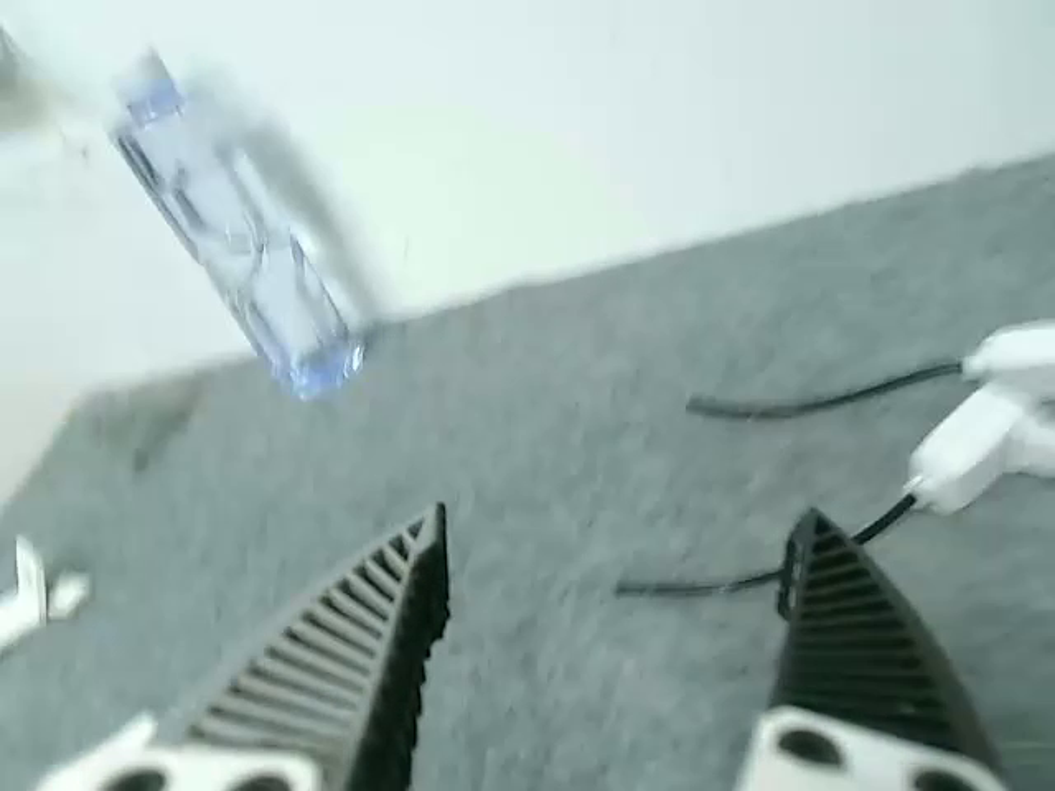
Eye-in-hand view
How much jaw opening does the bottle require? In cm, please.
A gripper closing on the bottle needs an opening of about 7.2 centimetres.
